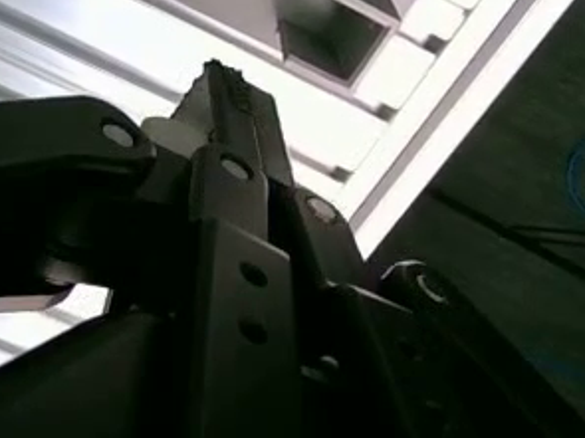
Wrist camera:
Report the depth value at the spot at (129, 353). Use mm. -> about 84 mm
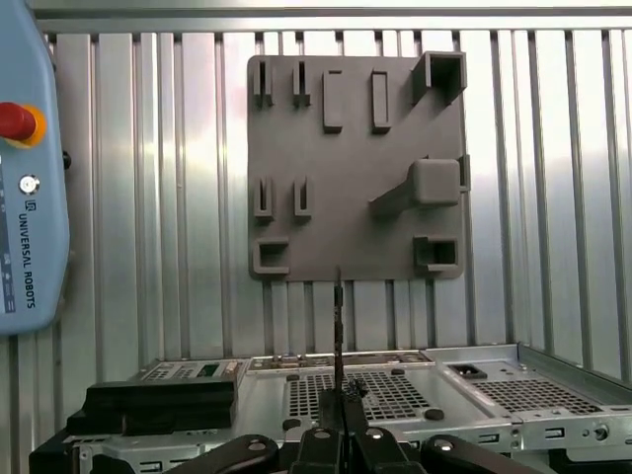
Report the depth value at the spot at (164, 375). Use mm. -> about 314 mm
